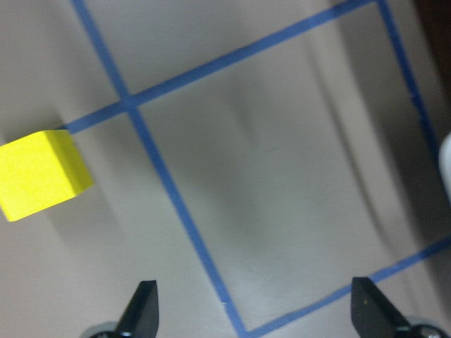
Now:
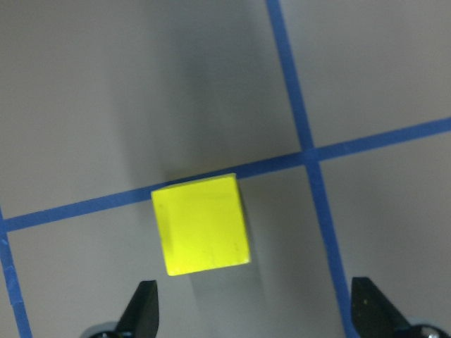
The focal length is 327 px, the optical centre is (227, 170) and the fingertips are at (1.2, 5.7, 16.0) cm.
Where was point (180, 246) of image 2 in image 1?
[12, 196]
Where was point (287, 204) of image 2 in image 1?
[120, 147]
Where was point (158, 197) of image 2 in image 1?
out of view
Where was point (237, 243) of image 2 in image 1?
[61, 184]
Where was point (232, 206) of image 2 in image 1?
[49, 155]
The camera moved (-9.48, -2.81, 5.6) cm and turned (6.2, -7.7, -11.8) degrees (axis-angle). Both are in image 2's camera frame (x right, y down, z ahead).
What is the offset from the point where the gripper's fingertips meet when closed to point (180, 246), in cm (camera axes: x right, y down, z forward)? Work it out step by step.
Match in image 1: (12, 196)
Lens distortion: small
Without the rotation = (12, 196) rotated by (-6.2, 7.7, 11.8) degrees = (65, 191)
Parallax in x = 65 − 180 = -115 px
Pixels from centre = 65 − 227 = -162 px
Depth = (focal length × move right − pixels from centre × move ahead) / parallax = (327 × (-9.48) − (-162) × 5.6) / (-115) = (-3099.96 − (-907.2)) / (-115) = -2192.76 / (-115) = 19.1 cm
Right of the camera = (x − centre x) × depth / focal length = (180 − 227) × 19.1 / 327 = -2.7 cm
Down from the camera = (y − centre y) × depth / focal length = (246 − 170) × 19.1 / 327 = 4.4 cm
From the fingertips = (right, down, depth) − fingertips = (-2.7, 4.4, 19.1) − (1.2, 5.7, 16.0) = (-3.9, -1.3, 3.1) cm
If I closed now, would that point be between the fingertips? no
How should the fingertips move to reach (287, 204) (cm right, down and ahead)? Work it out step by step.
Match in image 1: (120, 147)
Lens distortion: small
Without the rotation = (120, 147) rotated by (-6.2, 7.7, 11.8) degrees = (170, 166)
Parallax in x = 170 − 287 = -117 px
Pixels from centre = 170 − 227 = -57 px
Depth = (focal length × move right − pixels from centre × move ahead) / parallax = (327 × (-9.48) − (-57) × 5.6) / (-117) = (-3099.96 − (-319.2)) / (-117) = -2780.76 / (-117) = 23.8 cm
Right of the camera = (x − centre x) × depth / focal length = (287 − 227) × 23.8 / 327 = 4.4 cm
Down from the camera = (y − centre y) × depth / focal length = (204 − 170) × 23.8 / 327 = 2.5 cm
From the fingertips = (right, down, depth) − fingertips = (4.4, 2.5, 23.8) − (1.2, 5.7, 16.0) = (3.2, -3.2, 7.8) cm
If I closed now, would that point be between the fingertips? no
